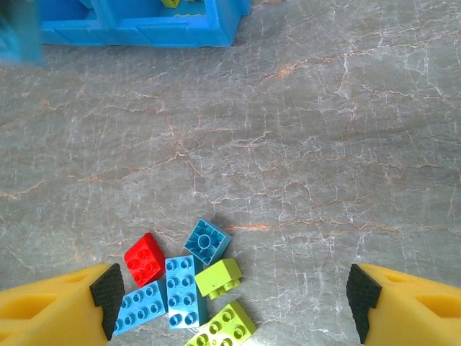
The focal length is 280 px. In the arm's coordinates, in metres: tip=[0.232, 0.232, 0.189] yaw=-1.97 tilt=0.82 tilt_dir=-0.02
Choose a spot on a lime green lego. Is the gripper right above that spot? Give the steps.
Lime green lego: pixel (220, 277)
Spot straight below the gripper: (307, 262)
Offset right in the image ≈ -0.071 m
Offset up in the image ≈ -0.012 m
Image right, in the arm's axes = (cos(yaw), sin(yaw)) = (cos(-1.97), sin(-1.97)) = (-0.389, -0.921)
Image up, in the arm's axes = (-sin(yaw), cos(yaw)) = (0.921, -0.389)
Move = offset right * image right + offset up * image up = -0.071 * (-0.389, -0.921) + (-0.012) * (0.921, -0.389) = (0.017, 0.070) m
New position = tip + move = (0.232, 0.232) + (0.017, 0.070) = (0.249, 0.302) m
Length of the move = sqrt(0.017^2 + 0.070^2) = 0.072 m
Lined up (within 0.02 m)? 0.072 >= 0.02, so no
